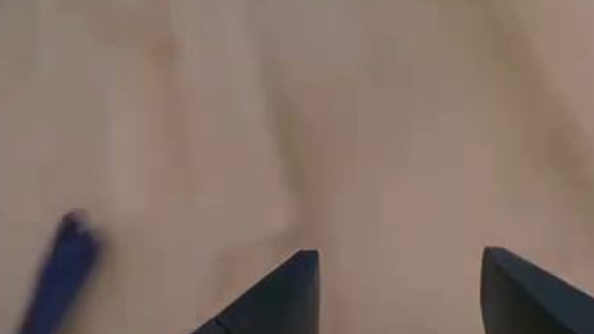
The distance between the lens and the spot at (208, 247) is 10.8 inches.
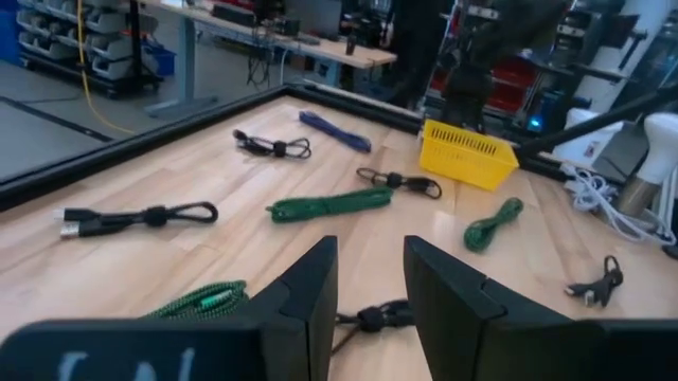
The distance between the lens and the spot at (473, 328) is 2.4 inches.
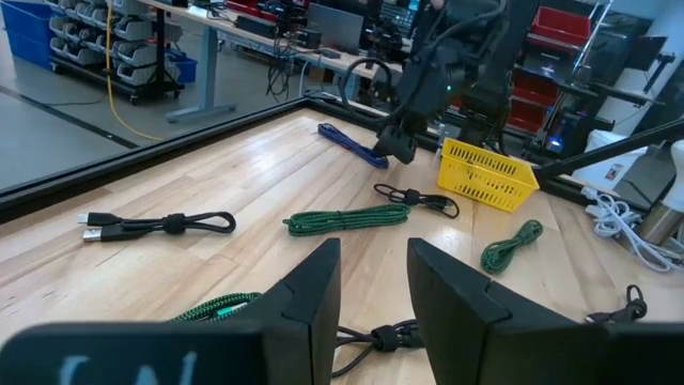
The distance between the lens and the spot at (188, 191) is 15.2 inches.
